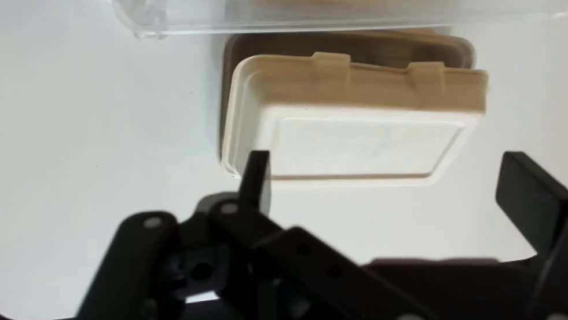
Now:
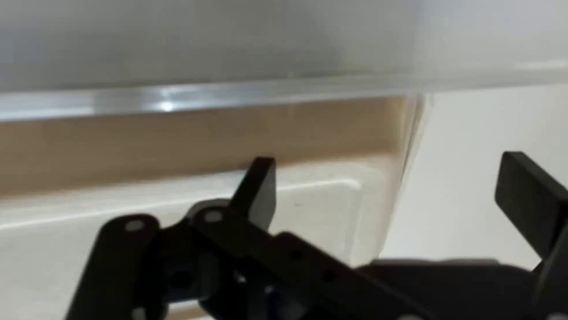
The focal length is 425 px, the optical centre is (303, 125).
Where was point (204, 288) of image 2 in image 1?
on the gripper
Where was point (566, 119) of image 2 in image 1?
[564, 80]
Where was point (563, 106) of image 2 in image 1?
[560, 71]
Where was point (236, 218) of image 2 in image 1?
on the gripper
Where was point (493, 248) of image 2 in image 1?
hidden
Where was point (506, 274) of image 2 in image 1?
on the gripper
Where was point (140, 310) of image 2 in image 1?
on the gripper
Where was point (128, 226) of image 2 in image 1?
on the gripper
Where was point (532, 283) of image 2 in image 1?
on the gripper
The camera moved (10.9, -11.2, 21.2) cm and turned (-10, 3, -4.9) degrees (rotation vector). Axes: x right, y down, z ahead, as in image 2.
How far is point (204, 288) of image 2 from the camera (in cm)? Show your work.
Same point in image 1: it moves with the camera, so can't triangulate
Depth ≈ 11.6 cm
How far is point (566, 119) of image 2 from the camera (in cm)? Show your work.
Same point in image 1: (564, 80)
Lens distortion: small
Corrected for the turn = (564, 80) rotated by (10, -3, 4.9) degrees = (547, 27)
Shift in y = 27 - 119 = -92 px
Pixels from centre = 27 - 125 = -98 px
Depth = (focal length · move down - pixels from centre · move ahead) / shift = (425 · (-11.2) - (-98) · 21.2) / (-92) = (-4760 - (-2077.6)) / (-92) = -2682.4 / (-92) = 29.2 cm
